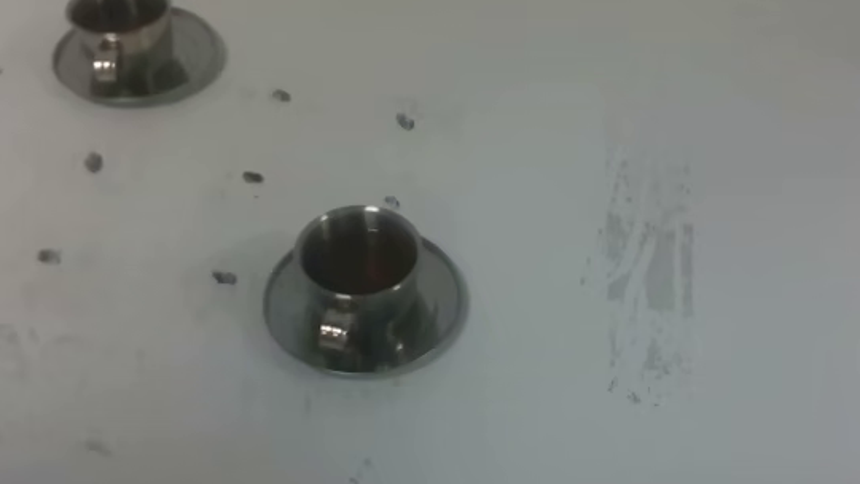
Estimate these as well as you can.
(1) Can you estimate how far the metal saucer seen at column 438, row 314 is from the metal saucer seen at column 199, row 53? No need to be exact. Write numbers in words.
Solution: ten inches
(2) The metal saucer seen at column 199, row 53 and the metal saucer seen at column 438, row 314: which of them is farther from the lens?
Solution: the metal saucer seen at column 199, row 53
